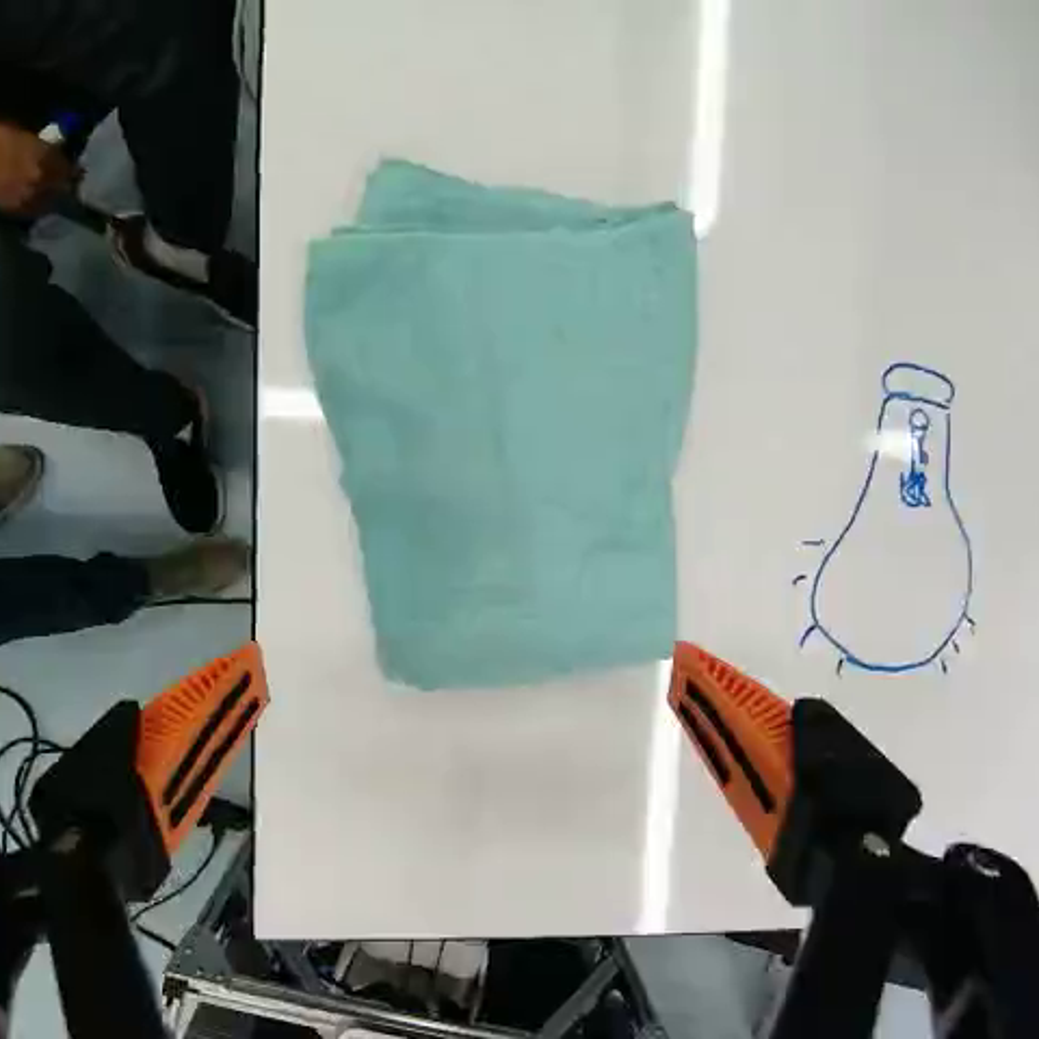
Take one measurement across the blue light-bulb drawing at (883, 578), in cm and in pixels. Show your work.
Physical span ≈ 13.9 cm
Opposite edges: (878, 419), (886, 672)
Span in pixels = √((886 - 878)² + (672 - 419)²) = 253 px
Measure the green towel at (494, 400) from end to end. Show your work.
Physical span ≈ 24.3 cm
Opposite edges: (474, 684), (510, 190)
Span in pixels = √((510 - 474)² + (684 - 190)²) = 495 px
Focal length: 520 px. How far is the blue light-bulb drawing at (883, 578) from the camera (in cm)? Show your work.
Depth = focal length · physical span / span in pixels = 520 · 13.9 / 253 = 28.6 cm
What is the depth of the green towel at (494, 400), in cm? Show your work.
Depth = focal length · physical span / span in pixels = 520 · 24.3 / 495 = 25.5 cm
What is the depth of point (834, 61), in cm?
26.6
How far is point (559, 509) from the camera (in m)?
0.258
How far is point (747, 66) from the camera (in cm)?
26.3
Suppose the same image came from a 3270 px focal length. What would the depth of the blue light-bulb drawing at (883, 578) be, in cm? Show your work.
Depth = focal length · physical span / span in pixels = 3270 · 13.9 / 253 = 179.7 cm
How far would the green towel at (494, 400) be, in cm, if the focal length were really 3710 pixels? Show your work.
Depth = focal length · physical span / span in pixels = 3710 · 24.3 / 495 = 182.1 cm
